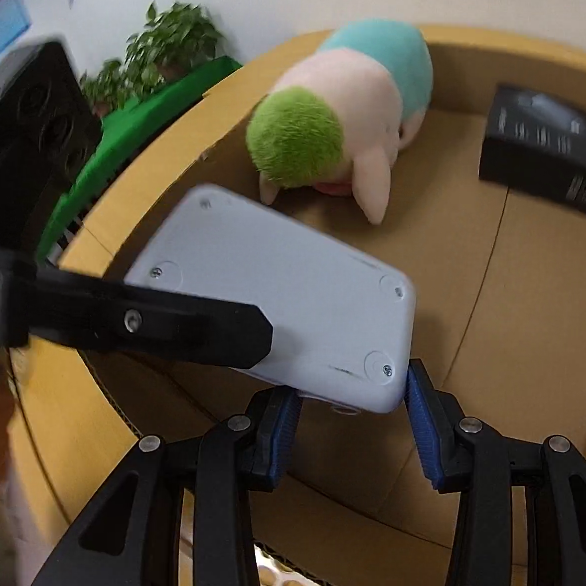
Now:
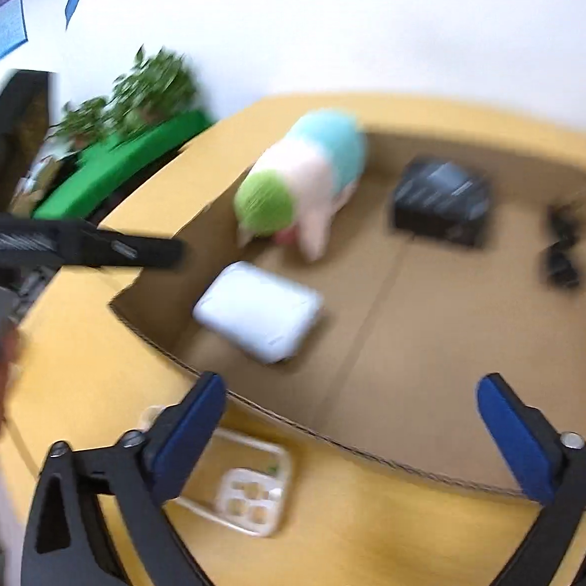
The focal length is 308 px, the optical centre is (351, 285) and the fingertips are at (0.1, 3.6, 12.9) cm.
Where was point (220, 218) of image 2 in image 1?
[230, 165]
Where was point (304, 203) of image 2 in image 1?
[357, 133]
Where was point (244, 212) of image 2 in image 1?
[261, 153]
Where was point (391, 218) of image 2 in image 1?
[477, 165]
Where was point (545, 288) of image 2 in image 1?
out of view
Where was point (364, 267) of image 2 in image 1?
[450, 236]
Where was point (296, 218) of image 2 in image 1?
[348, 157]
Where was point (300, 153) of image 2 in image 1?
[345, 64]
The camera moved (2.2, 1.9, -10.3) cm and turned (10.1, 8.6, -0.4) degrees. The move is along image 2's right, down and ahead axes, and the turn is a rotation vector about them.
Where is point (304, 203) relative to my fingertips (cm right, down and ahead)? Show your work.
Same point in image 1: (357, 133)
Lens distortion: too large to triangulate
Estimated depth ≈ 27.7 cm
Right of the camera ≈ -4.4 cm
Down from the camera ≈ -7.7 cm
From the fingertips = (right, down, depth) - fingertips = (-4.4, -7.7, 27.7) - (0.1, 3.6, 12.9) = (-4.5, -11.3, 14.8) cm
Would closing now pinch that exact spot? no
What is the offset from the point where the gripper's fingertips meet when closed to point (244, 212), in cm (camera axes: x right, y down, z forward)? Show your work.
Same point in image 1: (261, 153)
Lens distortion: significant, but it mostly cancels in the depth
With the camera's turn undone = (261, 153) rotated by (-10.1, -8.6, 0.4) degrees = (216, 207)
Parallax in x = 216 - 244 = -28 px
Pixels from centre = 216 - 351 = -135 px
Depth = (focal length · move right - pixels from centre · move ahead) / parallax = (308 · 2.2 - (-135) · (-10.3)) / (-28) = (677.6 - 1390.5) / (-28) = -712.9 / (-28) = 25.5 cm
Right of the camera ≈ -9.4 cm
Down from the camera ≈ -6.4 cm
From the fingertips = (right, down, depth) - fingertips = (-9.4, -6.4, 25.5) - (0.1, 3.6, 12.9) = (-9.5, -10.0, 12.6) cm
Would closing now pinch that exact spot? no
